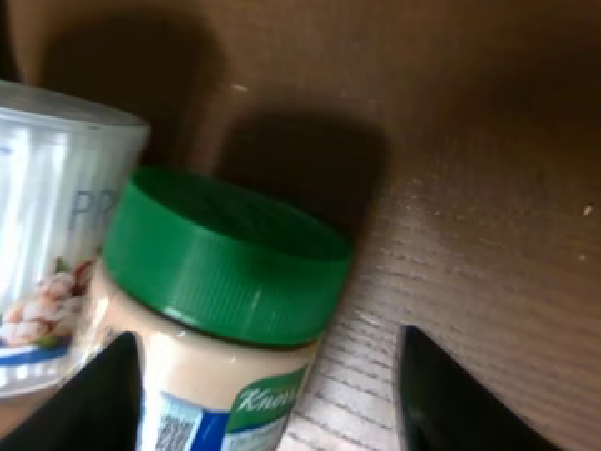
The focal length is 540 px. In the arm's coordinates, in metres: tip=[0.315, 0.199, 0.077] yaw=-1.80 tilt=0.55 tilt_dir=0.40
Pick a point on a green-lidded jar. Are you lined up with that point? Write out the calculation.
Green-lidded jar: pixel (218, 280)
Spot straight below the gripper: (315, 325)
Gap right in the image ≈ -0.018 m
Gap up in the image ≈ 0.012 m
Image right, in the arm's axes = (cos(yaw), sin(yaw)) = (cos(-1.80), sin(-1.80)) = (-0.227, -0.974)
Image up, in the arm's axes = (-sin(yaw), cos(yaw)) = (0.974, -0.227)
Move = gap right · image right + gap up · image up = -0.018 · (-0.227, -0.974) + 0.012 · (0.974, -0.227) = (0.016, 0.015) m
Target = tip + move = (0.315, 0.199) + (0.016, 0.015) = (0.331, 0.214) m
Distance to move = √(0.016² + 0.015²) = 0.022 m
Lined up (within 0.02 m)? 0.022 ≥ 0.02, so no
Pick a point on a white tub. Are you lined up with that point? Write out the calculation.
White tub: pixel (0, 158)
Spot straight below the gripper: (315, 325)
Gap right in the image ≈ -0.077 m
Gap up in the image ≈ 0.040 m
Image right, in the arm's axes = (cos(yaw), sin(yaw)) = (cos(-1.80), sin(-1.80)) = (-0.227, -0.974)
Image up, in the arm's axes = (-sin(yaw), cos(yaw)) = (0.974, -0.227)
Move = gap right · image right + gap up · image up = -0.077 · (-0.227, -0.974) + 0.040 · (0.974, -0.227) = (0.056, 0.066) m
Target = tip + move = (0.315, 0.199) + (0.056, 0.066) = (0.371, 0.265) m
Distance to move = √(0.056² + 0.066²) = 0.087 m
Lined up (within 0.02 m)? 0.087 ≥ 0.02, so no
